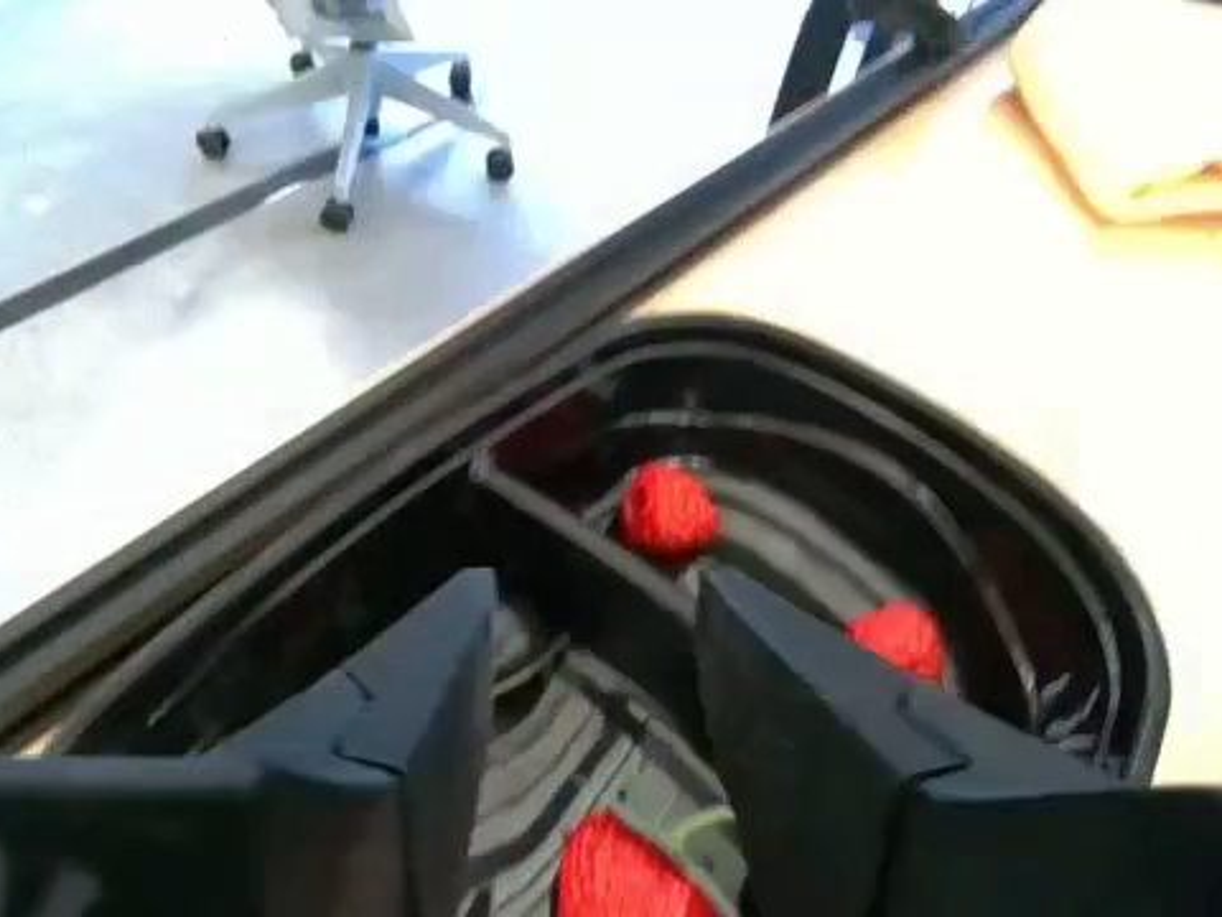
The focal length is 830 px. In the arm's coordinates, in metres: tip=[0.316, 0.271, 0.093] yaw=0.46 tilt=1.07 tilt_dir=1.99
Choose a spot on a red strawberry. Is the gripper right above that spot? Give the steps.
Red strawberry: at (625, 880)
Spot straight below the gripper: (539, 815)
Gap right in the picture: about 0.016 m
Gap up in the picture: about -0.013 m
Picture right, in the arm's axes = (cos(yaw), sin(yaw)) = (cos(0.46), sin(0.46)) = (0.896, 0.444)
Picture up, in the arm's axes = (-sin(yaw), cos(yaw)) = (-0.444, 0.896)
Move = gap right * picture right + gap up * picture up = 0.016 * (0.896, 0.444) + (-0.013) * (-0.444, 0.896) = (0.020, -0.005) m
Target = tip + move = (0.316, 0.271) + (0.020, -0.005) = (0.336, 0.266) m
Distance to move = sqrt(0.020^2 + (-0.005)^2) = 0.021 m
Lined up (within 0.02 m)? 0.021 >= 0.02, so no
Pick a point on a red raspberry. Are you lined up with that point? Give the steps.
Red raspberry: at (897, 632)
Spot straight below the gripper: (539, 815)
Gap right in the picture: about 0.089 m
Gap up in the picture: about 0.044 m
Picture right, in the arm's axes = (cos(yaw), sin(yaw)) = (cos(0.46), sin(0.46)) = (0.896, 0.444)
Picture up, in the arm's axes = (-sin(yaw), cos(yaw)) = (-0.444, 0.896)
Move = gap right * picture right + gap up * picture up = 0.089 * (0.896, 0.444) + 0.044 * (-0.444, 0.896) = (0.060, 0.079) m
Target = tip + move = (0.316, 0.271) + (0.060, 0.079) = (0.376, 0.350) m
Distance to move = sqrt(0.060^2 + 0.079^2) = 0.099 m
Lined up (within 0.02 m)? 0.099 >= 0.02, so no
